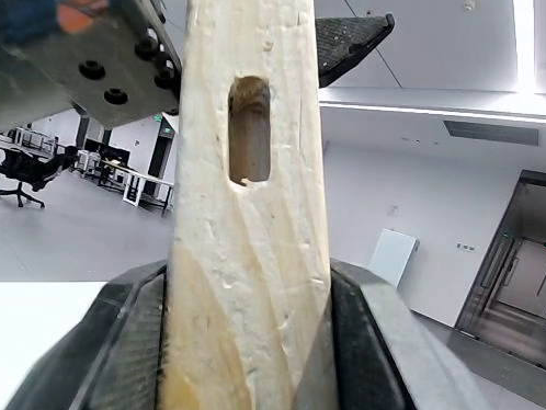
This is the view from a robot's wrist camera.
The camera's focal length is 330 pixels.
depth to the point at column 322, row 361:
0.077 m
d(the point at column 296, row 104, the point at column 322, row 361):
0.068 m
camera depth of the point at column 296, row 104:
0.096 m
